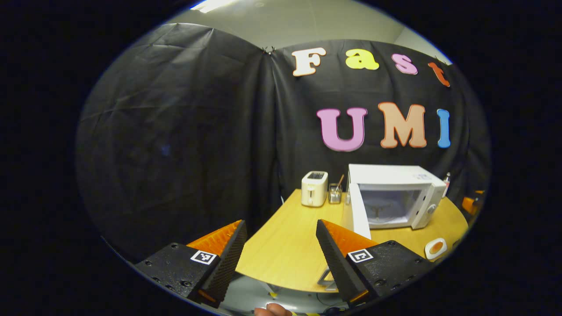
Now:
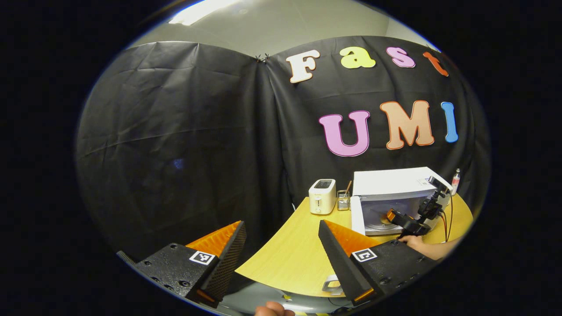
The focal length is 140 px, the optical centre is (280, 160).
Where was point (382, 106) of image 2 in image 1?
[380, 105]
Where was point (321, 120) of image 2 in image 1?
[319, 113]
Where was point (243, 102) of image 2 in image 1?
[245, 87]
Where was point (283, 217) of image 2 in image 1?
[272, 208]
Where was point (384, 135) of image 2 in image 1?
[379, 134]
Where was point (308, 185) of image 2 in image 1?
[300, 176]
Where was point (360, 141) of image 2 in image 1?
[355, 137]
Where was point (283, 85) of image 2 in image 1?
[285, 77]
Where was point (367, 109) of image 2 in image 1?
[365, 107]
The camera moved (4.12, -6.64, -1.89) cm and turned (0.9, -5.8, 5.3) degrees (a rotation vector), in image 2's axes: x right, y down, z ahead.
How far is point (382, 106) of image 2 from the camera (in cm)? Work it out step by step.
In image 1: (380, 105)
Lens distortion: too large to triangulate
Depth by eye: about 58.5 cm
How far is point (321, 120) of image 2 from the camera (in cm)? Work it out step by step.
In image 1: (319, 113)
Lens distortion: too large to triangulate
Depth by eye: about 83.6 cm
